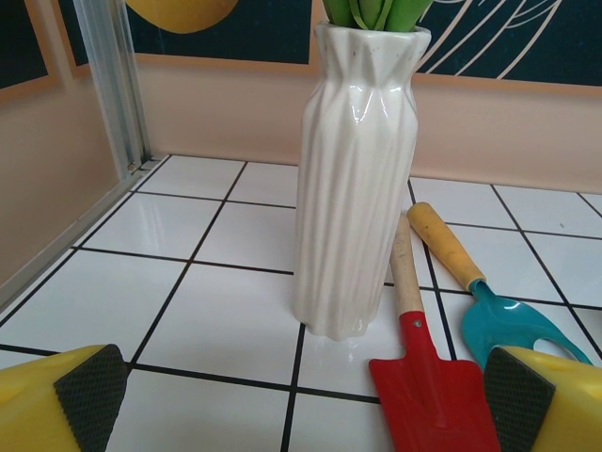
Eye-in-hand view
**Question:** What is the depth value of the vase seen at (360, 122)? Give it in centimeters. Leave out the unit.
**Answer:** 16.5

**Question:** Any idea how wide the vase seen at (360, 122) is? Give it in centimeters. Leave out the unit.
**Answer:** 5.7

